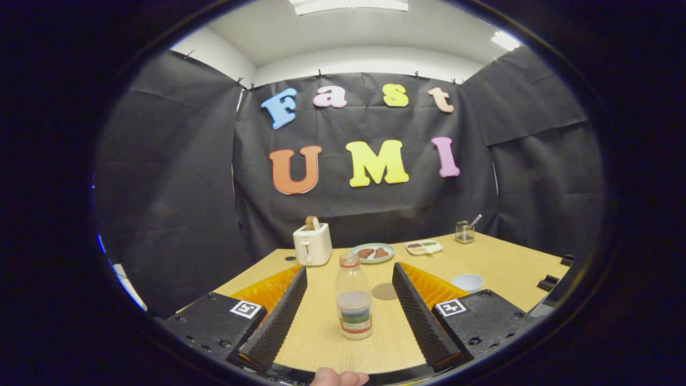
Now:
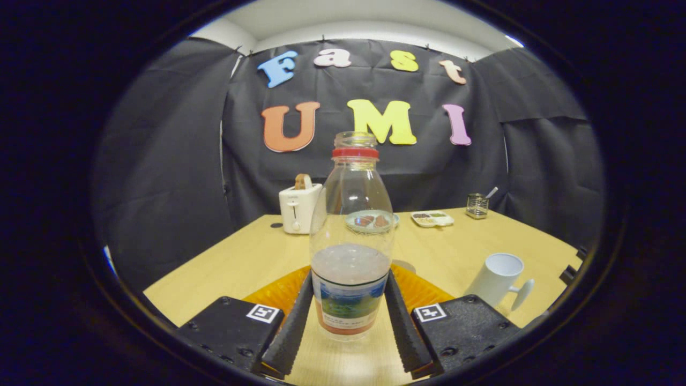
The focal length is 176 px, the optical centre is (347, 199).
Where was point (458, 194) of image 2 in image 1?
[449, 222]
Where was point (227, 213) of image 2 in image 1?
[243, 247]
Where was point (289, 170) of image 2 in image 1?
[298, 210]
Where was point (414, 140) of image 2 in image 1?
[406, 178]
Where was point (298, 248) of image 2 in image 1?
[310, 277]
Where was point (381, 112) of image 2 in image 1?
[376, 153]
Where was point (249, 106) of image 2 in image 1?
[256, 148]
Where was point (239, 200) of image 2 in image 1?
[253, 235]
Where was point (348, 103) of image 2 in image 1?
[347, 146]
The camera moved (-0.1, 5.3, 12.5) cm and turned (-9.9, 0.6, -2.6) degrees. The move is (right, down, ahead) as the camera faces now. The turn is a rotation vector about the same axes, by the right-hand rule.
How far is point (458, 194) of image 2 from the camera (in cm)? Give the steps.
In image 1: (449, 222)
Lens distortion: too large to triangulate
Depth ≈ 84.8 cm
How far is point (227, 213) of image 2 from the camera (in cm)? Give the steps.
In image 1: (243, 247)
Lens distortion: too large to triangulate
Depth ≈ 78.3 cm
